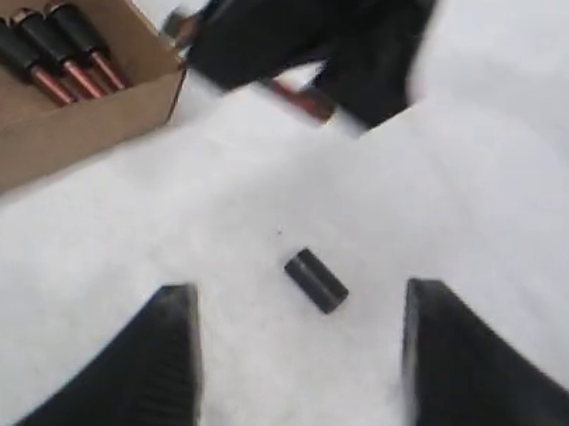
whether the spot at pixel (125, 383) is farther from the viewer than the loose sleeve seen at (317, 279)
No.
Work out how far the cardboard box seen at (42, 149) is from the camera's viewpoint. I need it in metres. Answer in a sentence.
The cardboard box seen at (42, 149) sits about 0.336 m away.
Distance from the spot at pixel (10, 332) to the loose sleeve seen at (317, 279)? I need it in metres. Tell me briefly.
0.145 m
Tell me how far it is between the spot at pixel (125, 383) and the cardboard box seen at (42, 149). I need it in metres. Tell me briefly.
Just about 0.273 m.
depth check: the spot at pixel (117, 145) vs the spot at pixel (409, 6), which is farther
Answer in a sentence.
It's the spot at pixel (117, 145).
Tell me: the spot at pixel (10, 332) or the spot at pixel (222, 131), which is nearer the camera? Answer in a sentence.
That would be the spot at pixel (10, 332).
